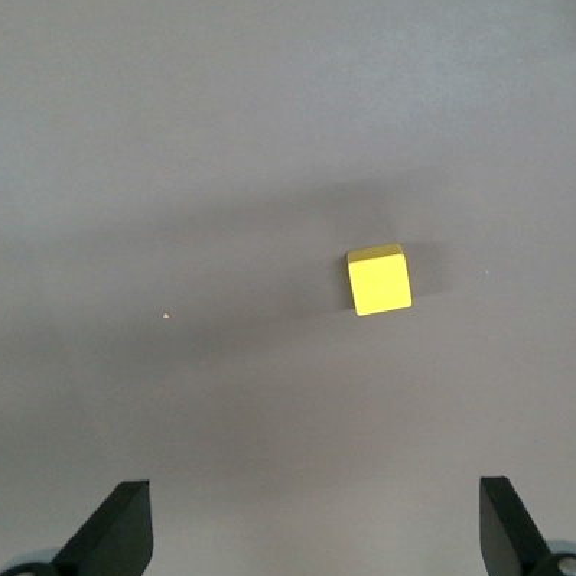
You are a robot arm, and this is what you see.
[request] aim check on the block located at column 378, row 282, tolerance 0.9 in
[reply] No
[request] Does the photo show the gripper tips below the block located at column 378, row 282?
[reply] Yes
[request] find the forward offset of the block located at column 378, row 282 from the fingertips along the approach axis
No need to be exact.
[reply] 13 in
